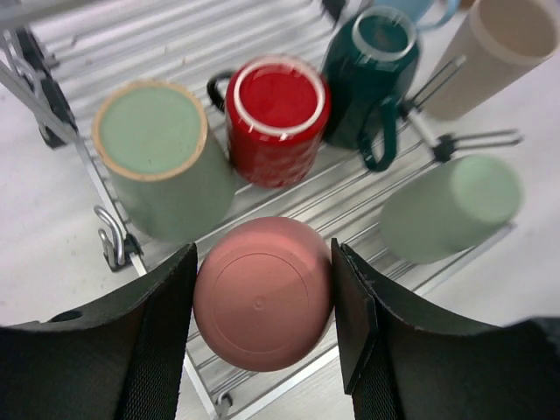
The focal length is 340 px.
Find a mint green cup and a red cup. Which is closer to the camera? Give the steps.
Mint green cup: pixel (162, 155), depth: about 21.6 cm
Red cup: pixel (275, 105), depth: about 25.9 cm
Compare the depths: 21.6 < 25.9
Answer: mint green cup
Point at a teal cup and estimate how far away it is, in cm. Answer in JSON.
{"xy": [370, 63], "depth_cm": 24.9}
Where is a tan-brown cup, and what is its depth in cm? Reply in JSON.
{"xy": [506, 37], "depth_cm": 35.4}
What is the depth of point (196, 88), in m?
0.402
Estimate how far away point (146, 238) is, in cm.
34.8
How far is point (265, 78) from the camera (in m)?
0.265
